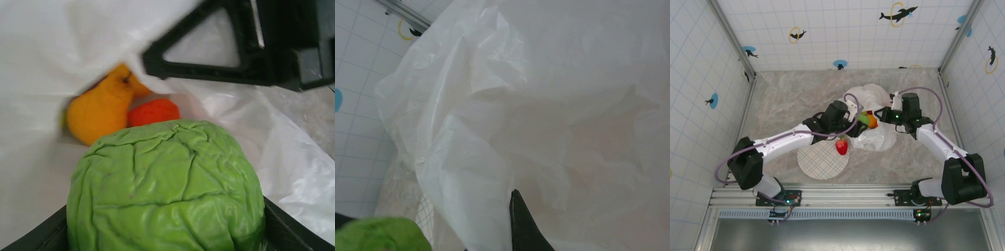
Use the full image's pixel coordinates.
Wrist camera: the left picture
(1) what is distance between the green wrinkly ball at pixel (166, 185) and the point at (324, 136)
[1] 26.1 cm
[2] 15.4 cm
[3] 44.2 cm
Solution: 3
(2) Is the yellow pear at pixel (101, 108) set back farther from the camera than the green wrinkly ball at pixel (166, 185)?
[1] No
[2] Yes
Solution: 2
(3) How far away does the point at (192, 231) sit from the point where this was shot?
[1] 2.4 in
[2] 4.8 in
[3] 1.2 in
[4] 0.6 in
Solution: 1
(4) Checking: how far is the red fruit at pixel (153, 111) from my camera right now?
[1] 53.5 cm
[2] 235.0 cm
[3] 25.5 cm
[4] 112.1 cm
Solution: 3
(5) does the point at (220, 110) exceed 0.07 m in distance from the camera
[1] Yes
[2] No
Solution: 1
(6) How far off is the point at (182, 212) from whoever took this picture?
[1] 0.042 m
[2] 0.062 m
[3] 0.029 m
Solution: 2
